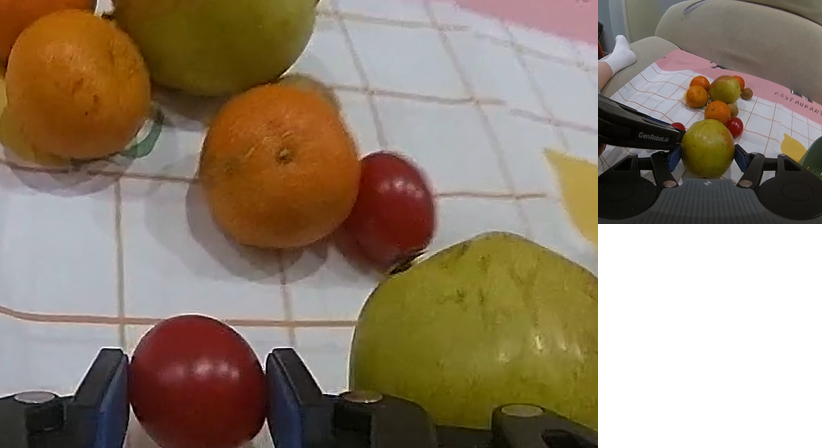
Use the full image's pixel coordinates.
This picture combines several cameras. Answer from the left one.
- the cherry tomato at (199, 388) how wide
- 1.1 in
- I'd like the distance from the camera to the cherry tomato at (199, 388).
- 5.3 in
